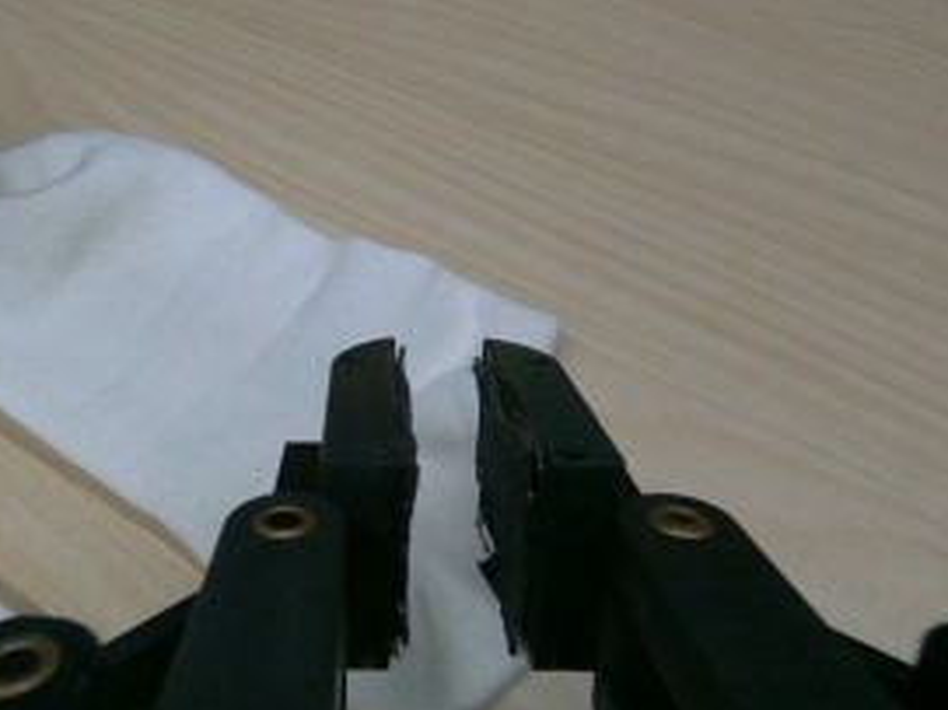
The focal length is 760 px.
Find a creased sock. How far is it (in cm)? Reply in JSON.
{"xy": [124, 295], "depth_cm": 18.1}
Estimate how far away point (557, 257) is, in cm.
18.9
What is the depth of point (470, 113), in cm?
22.3
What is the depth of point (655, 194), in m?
0.202
